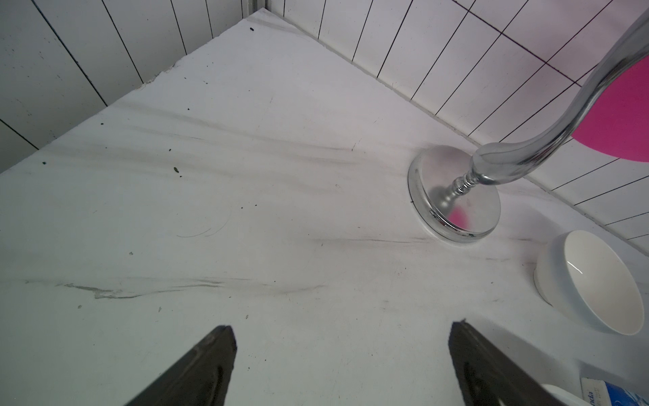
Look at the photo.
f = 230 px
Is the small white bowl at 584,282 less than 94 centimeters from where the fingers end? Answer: yes
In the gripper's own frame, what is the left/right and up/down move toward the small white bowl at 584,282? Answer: right by 36.5 centimeters and down by 15.5 centimeters
